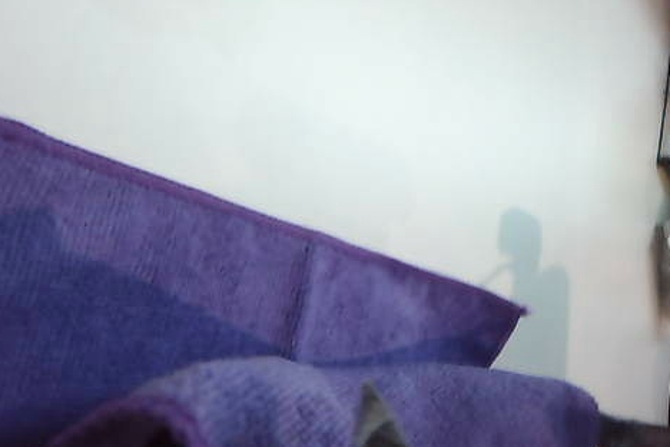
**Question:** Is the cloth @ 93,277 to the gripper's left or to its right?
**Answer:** left

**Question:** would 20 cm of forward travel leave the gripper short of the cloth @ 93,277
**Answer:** no

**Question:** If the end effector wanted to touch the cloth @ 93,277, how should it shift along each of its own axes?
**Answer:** left: 5.9 cm / down: 3.4 cm / forward: 6.9 cm

